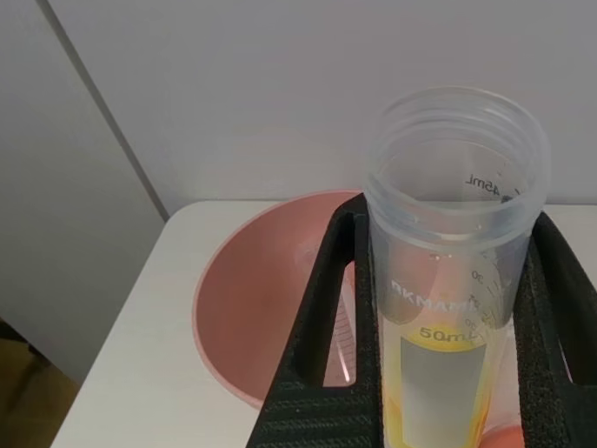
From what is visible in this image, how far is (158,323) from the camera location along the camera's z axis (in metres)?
0.424

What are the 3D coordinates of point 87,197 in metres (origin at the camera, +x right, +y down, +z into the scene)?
(-0.185, -0.023, 0.541)

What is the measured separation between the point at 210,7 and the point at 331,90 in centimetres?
8.9

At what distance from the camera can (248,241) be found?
36.0cm

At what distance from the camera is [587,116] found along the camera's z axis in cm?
35.0

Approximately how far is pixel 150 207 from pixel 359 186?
193mm

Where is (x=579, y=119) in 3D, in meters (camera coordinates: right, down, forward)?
(0.189, -0.071, 0.354)

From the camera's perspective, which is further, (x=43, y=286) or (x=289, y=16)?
(x=43, y=286)

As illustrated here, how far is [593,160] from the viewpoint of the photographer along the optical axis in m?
0.375

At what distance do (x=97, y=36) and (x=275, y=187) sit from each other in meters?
0.162

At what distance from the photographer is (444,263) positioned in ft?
0.321

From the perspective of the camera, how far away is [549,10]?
1.002 ft

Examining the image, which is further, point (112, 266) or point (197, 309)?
point (112, 266)

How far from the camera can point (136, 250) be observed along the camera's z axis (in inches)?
23.30

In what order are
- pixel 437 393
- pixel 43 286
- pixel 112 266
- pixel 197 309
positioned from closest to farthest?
1. pixel 437 393
2. pixel 197 309
3. pixel 112 266
4. pixel 43 286

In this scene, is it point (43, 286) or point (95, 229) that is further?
point (43, 286)

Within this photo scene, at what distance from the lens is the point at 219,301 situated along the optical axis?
342 mm

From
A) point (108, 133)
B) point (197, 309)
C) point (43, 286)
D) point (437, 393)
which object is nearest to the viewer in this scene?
point (437, 393)

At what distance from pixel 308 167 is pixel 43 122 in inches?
8.21

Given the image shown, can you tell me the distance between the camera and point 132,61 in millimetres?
398

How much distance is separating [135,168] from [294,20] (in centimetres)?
20.3

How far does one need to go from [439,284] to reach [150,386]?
330 mm

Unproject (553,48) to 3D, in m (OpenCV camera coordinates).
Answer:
(0.155, -0.107, 0.321)
